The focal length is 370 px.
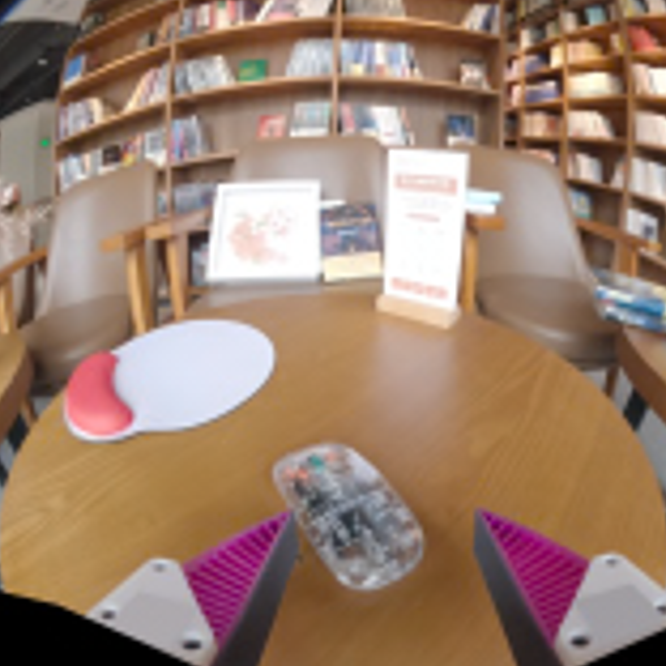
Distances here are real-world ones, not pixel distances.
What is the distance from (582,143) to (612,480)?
324.8 cm

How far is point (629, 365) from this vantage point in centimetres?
41.5

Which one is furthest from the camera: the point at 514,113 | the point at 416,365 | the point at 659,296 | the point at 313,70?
the point at 514,113

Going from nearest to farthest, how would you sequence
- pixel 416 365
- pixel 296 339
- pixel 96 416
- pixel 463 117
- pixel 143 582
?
1. pixel 143 582
2. pixel 96 416
3. pixel 416 365
4. pixel 296 339
5. pixel 463 117

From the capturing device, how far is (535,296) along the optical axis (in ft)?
2.85

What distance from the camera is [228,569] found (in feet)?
0.33

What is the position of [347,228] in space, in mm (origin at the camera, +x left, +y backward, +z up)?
(-34, -978, 281)

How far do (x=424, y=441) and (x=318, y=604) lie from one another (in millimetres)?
154

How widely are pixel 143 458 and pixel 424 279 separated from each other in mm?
382

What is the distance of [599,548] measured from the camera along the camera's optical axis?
0.536 feet

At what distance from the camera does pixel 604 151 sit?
7.014ft

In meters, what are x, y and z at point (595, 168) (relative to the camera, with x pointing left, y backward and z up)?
(-1.974, -2.186, 1.387)

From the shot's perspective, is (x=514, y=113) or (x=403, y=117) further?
(x=514, y=113)

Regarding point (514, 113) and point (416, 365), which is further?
point (514, 113)

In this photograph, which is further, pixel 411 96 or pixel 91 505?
pixel 411 96

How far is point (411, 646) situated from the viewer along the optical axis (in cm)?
13.4

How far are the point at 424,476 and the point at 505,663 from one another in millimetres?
146

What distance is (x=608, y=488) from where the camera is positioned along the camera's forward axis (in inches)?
8.13

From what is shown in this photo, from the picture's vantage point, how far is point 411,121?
193.8cm

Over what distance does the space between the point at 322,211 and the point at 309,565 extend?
0.93m

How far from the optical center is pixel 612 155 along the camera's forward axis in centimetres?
204.1

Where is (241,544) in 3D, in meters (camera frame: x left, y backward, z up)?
(0.036, -0.118, -0.075)
